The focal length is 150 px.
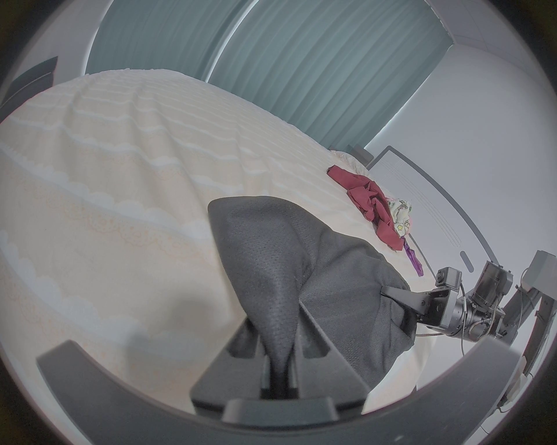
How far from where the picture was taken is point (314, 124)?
52.81 inches

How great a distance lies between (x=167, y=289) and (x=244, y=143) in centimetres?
29.9

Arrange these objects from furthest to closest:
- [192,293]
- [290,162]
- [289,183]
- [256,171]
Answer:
[290,162] → [289,183] → [256,171] → [192,293]

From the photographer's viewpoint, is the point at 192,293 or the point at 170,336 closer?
the point at 170,336

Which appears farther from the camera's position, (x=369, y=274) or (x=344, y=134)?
(x=344, y=134)

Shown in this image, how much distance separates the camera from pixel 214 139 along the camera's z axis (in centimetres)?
23.2

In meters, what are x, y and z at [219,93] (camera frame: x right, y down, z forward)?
(-0.313, -0.691, 0.614)

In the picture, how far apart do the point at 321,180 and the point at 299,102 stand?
1.255 metres

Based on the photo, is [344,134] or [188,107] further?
[344,134]

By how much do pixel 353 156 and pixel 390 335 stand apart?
6.116 ft

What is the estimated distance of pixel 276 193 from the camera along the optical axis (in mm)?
222

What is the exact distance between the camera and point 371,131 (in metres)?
1.400

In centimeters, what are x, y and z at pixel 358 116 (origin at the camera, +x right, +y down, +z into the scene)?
(85.4, -113.3, 127.9)

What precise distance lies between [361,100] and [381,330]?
1.856 metres

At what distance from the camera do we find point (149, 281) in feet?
0.237

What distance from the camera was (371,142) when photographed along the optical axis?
4.842 ft

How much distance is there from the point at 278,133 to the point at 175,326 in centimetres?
65.7

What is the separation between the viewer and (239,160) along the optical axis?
0.752 ft

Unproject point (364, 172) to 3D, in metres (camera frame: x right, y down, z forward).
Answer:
(0.655, -0.386, 1.021)

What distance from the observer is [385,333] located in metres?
0.124

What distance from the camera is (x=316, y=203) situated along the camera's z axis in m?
0.284

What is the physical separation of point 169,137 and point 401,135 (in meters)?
1.873

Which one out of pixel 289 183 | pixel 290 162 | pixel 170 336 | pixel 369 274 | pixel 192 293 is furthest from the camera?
pixel 290 162
